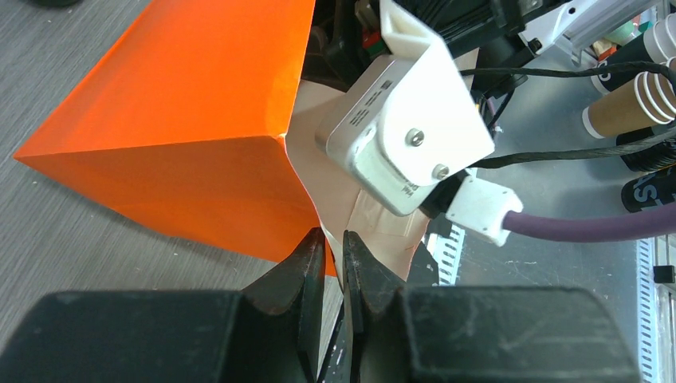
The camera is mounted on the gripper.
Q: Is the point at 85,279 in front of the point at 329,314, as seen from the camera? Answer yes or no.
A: yes
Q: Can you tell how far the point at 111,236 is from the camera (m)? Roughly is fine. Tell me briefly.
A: I'd estimate 0.31m.
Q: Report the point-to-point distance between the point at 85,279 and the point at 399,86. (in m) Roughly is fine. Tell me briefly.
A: Straight line: 0.32m.
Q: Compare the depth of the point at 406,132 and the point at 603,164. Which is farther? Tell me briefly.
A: Farther: the point at 603,164
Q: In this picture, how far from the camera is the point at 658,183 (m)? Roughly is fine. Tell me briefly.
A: About 0.53m from the camera.
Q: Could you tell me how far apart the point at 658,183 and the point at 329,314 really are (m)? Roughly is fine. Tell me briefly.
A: That's roughly 0.56m.
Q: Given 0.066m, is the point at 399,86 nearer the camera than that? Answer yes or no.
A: no
